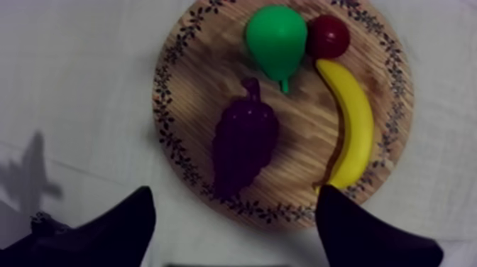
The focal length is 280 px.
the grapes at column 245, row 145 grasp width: 6.2cm
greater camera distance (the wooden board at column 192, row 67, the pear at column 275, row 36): The wooden board
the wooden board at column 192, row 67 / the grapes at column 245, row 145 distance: 11.4cm
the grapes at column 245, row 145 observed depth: 27.0cm
